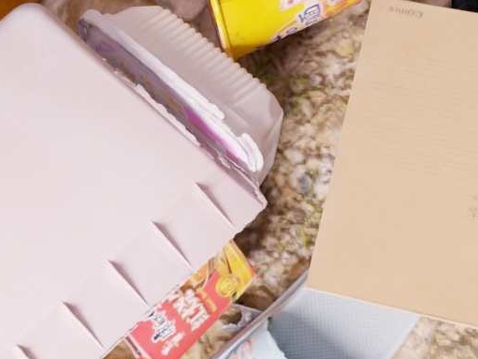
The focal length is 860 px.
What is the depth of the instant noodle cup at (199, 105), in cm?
64.6
